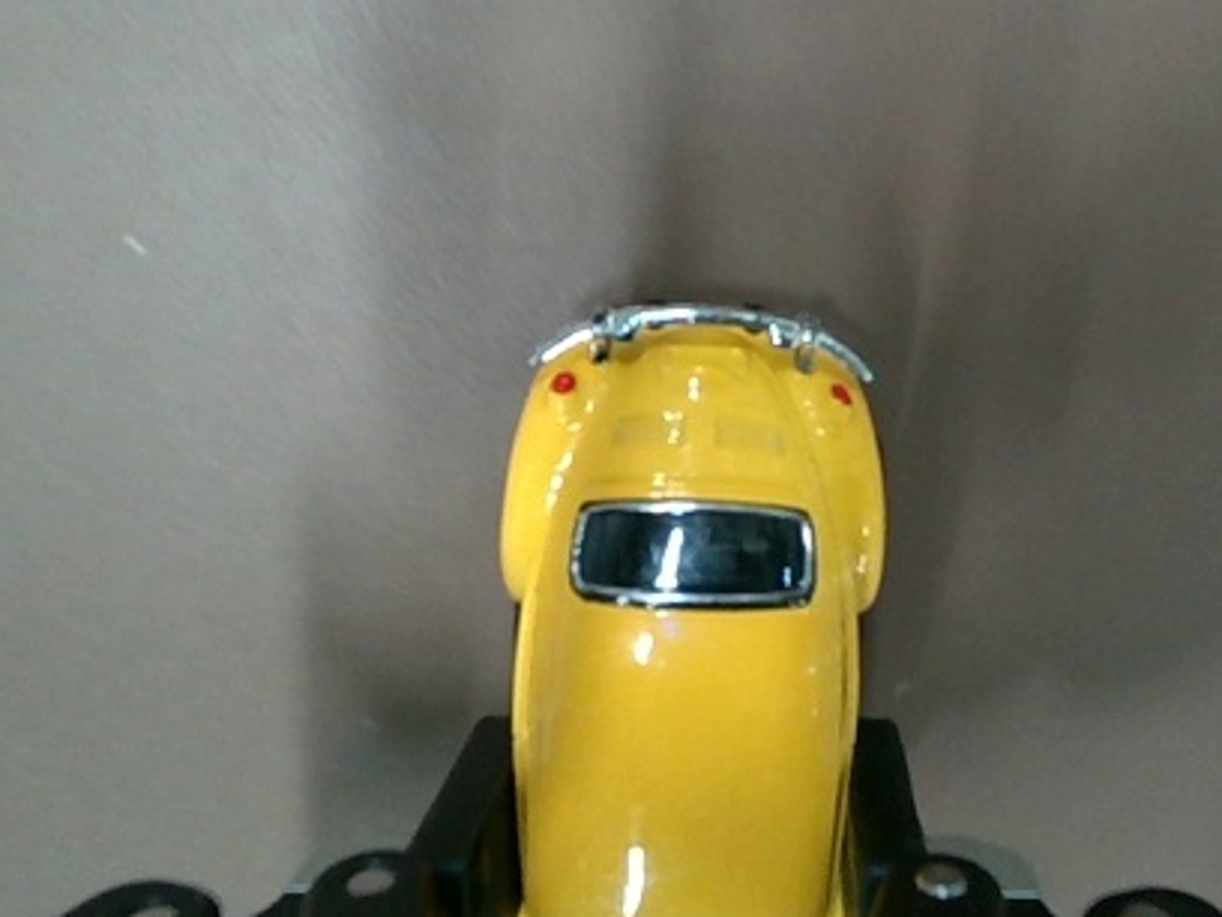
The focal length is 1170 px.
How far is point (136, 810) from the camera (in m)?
0.162
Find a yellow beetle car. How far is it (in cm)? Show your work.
Location: (693, 498)
Edge pixels: (517, 676), (859, 680)
Span in the image = sqrt((859 - 517)^2 + (680 - 676)^2) = 342 px
True span: about 3.9 cm
Depth = focal length * true span / span in the image = 1170 * 3.9 / 342 = 13.3 cm
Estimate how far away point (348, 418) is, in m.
0.153
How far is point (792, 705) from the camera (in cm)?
12.7
